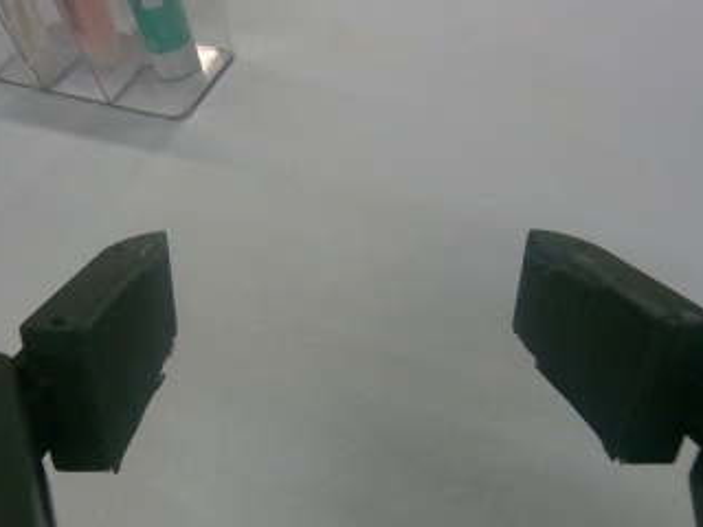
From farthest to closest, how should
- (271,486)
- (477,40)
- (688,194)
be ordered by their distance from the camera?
(477,40)
(688,194)
(271,486)

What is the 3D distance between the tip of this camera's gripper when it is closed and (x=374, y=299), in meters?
0.059

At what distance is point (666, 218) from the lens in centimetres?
18.7

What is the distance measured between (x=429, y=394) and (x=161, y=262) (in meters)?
0.097

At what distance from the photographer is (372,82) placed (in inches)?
9.28

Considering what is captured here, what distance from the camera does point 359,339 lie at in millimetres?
162

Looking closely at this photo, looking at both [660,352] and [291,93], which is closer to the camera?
[660,352]

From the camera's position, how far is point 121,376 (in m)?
0.073

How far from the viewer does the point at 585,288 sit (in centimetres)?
8.3

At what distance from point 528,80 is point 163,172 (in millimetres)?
175

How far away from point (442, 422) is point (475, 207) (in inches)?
3.38

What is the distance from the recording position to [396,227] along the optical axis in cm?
18.7

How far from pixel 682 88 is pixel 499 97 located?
80 millimetres

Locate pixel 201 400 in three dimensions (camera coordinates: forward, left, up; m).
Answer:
(0.150, 0.049, -0.044)

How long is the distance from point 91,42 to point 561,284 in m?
0.212

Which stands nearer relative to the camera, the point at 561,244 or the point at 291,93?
the point at 561,244

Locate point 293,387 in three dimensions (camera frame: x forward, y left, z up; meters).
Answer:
(0.153, 0.019, -0.040)

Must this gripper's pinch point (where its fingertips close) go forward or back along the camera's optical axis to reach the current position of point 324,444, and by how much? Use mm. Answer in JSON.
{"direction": "forward", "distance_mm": 31}

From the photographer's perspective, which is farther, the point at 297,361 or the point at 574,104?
the point at 574,104

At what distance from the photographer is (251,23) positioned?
0.268 metres

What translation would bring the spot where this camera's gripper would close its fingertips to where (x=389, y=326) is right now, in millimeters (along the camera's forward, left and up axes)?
(52, -14, -15)

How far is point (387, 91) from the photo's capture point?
23.2 cm

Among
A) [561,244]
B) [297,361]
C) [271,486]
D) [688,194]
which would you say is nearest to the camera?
[561,244]

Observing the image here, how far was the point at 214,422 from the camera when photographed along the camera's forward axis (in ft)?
0.481

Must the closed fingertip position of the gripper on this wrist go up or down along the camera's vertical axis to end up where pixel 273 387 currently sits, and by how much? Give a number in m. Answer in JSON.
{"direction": "down", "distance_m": 0.034}

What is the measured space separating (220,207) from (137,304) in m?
0.120

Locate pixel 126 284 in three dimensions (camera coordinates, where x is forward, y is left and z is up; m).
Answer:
(0.076, 0.037, -0.003)
